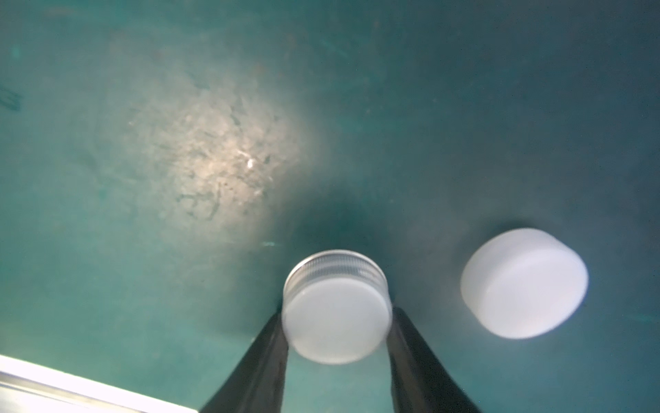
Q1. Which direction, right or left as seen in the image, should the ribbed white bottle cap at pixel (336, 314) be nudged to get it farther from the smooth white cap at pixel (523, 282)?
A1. Left.

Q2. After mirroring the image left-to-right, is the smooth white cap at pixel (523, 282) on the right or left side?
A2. Left.

